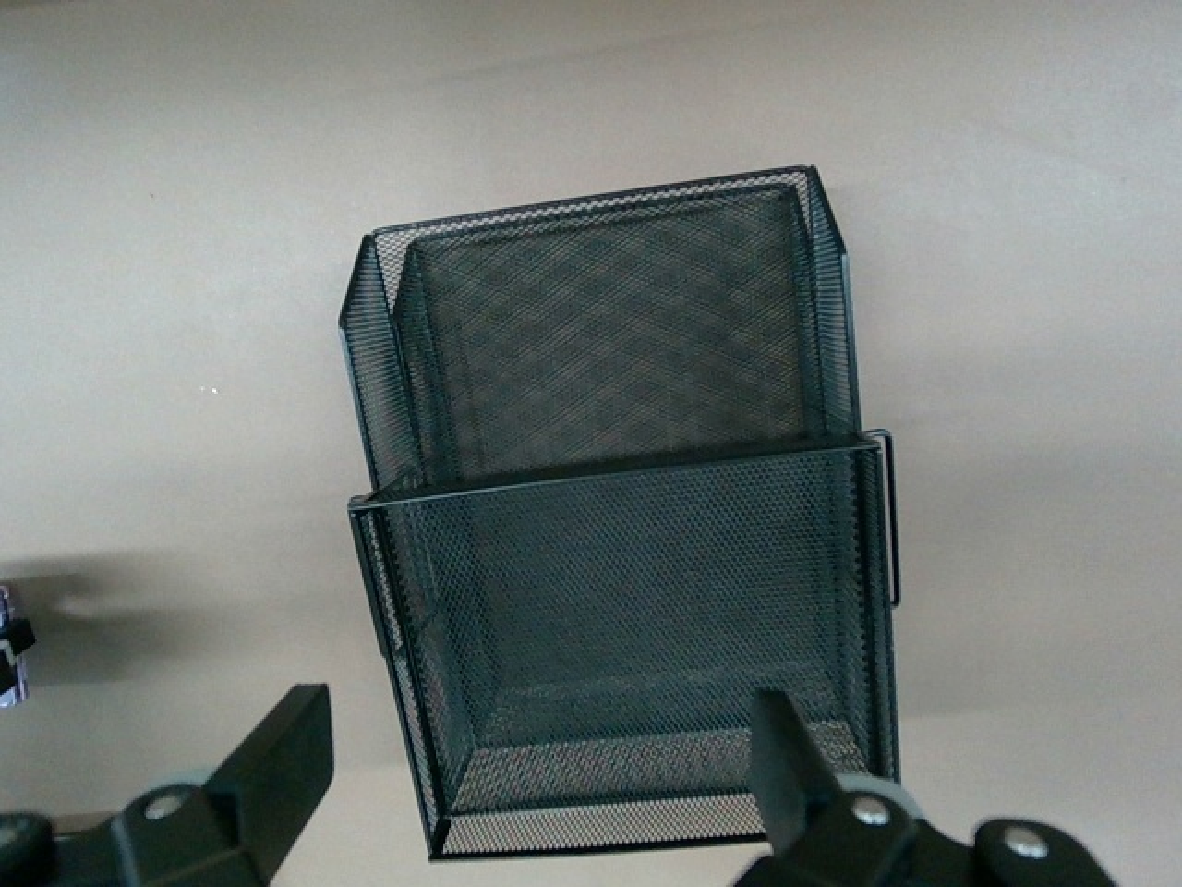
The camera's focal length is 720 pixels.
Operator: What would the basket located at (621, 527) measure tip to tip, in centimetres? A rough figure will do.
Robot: 37 centimetres.
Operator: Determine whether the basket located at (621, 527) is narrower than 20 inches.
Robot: Yes.
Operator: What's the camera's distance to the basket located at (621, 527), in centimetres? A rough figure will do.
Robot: 48 centimetres.
